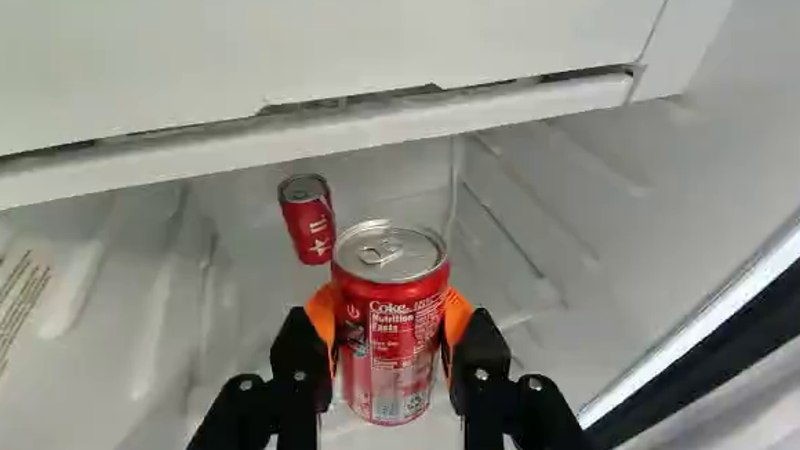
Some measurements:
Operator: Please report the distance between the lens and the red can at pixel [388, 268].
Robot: around 14.5 centimetres
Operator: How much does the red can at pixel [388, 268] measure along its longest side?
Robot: around 10.2 centimetres
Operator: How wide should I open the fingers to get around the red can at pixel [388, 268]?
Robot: around 4.7 centimetres
